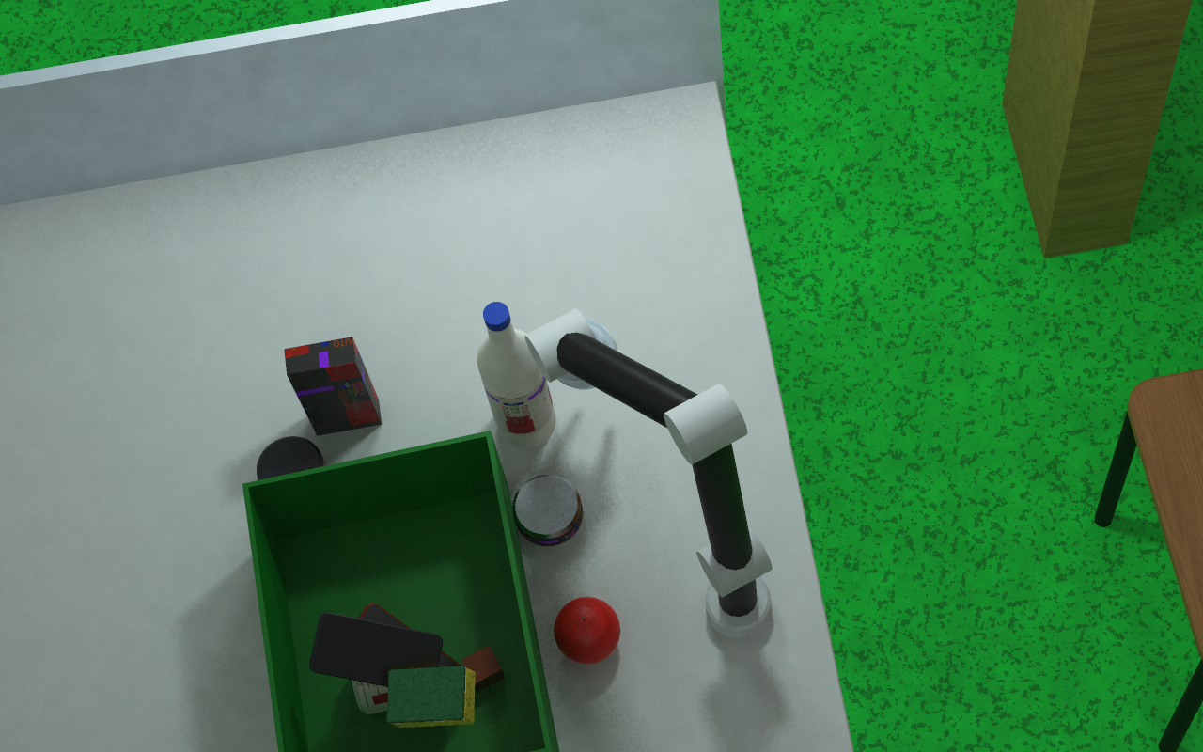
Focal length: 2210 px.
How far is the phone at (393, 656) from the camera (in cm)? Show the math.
Real size ~ 14.4 cm
Edges: (314, 640), (437, 665)
Size in pixels = sqrt((437 - 314)**2 + (665 - 640)**2) = 126 px
Depth = focal length * real size / size in pixels = 2210 * 14.4 / 126 = 252.6 cm
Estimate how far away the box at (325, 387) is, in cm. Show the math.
Real size ~ 9.2 cm
Edges: (296, 393), (370, 379)
Size in pixels = sqrt((370 - 296)**2 + (393 - 379)**2) = 75 px
Depth = focal length * real size / size in pixels = 2210 * 9.2 / 75 = 271.1 cm
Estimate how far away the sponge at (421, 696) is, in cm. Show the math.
Real size ~ 10.0 cm
Edges: (387, 698), (473, 694)
Size in pixels = sqrt((473 - 387)**2 + (698 - 694)**2) = 86 px
Depth = focal length * real size / size in pixels = 2210 * 10.0 / 86 = 257.0 cm
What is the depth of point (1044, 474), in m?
3.580
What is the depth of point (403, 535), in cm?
275.0
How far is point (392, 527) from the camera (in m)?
2.756
